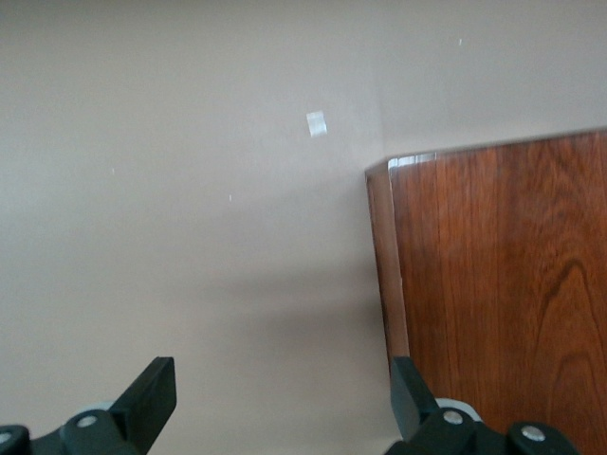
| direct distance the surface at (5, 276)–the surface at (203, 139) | 0.39 meters |
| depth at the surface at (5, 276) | 0.58 meters |
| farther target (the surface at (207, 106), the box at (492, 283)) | the surface at (207, 106) |
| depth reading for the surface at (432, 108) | 0.52 meters |
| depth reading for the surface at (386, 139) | 0.53 meters |
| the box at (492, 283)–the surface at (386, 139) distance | 0.27 meters |
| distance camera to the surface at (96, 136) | 0.54 meters |
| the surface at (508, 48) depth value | 0.50 meters |
